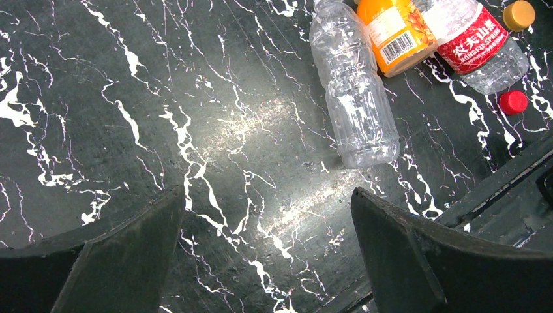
Which border of the frame, left or right, lies furthest from the red cap at <513, 101>?
[a] right
[b] left
[b]
Taking error as where the robot ended minus where it should be, in image x increasing rightward: if it should be at the bottle at <363, 126> but ended at the red cap at <513, 101>, is the error positive or negative?
[a] positive
[b] negative
[a]
